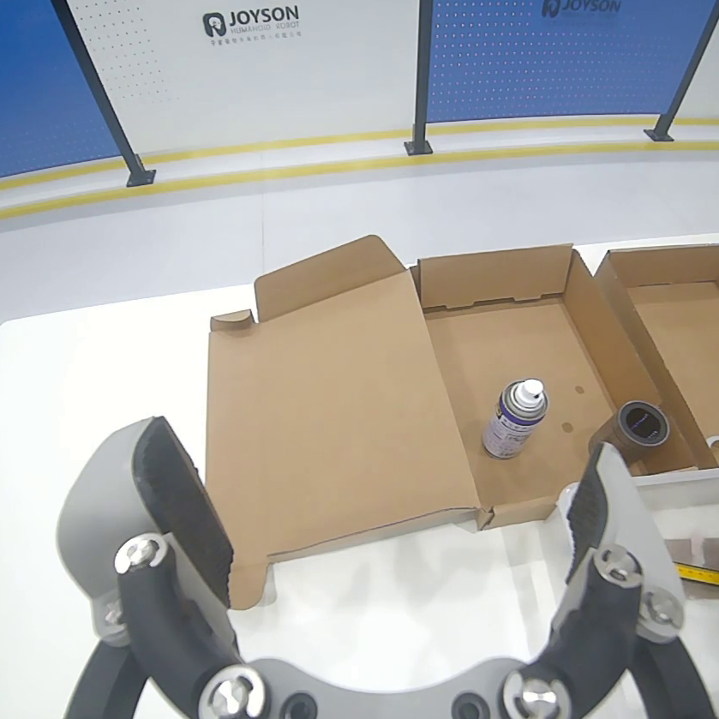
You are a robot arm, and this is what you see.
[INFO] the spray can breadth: 0.04 m
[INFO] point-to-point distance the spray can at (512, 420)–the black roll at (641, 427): 0.14 m
